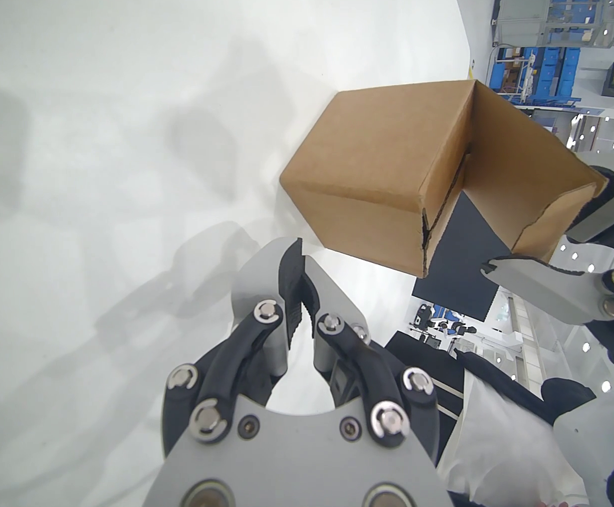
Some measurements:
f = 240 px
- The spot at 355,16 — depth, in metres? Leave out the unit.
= 0.158
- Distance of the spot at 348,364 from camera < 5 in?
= yes
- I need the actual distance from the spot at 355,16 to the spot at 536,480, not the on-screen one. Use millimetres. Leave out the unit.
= 875
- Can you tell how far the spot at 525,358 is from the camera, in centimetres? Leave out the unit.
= 392.3
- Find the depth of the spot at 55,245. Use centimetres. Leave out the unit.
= 7.0
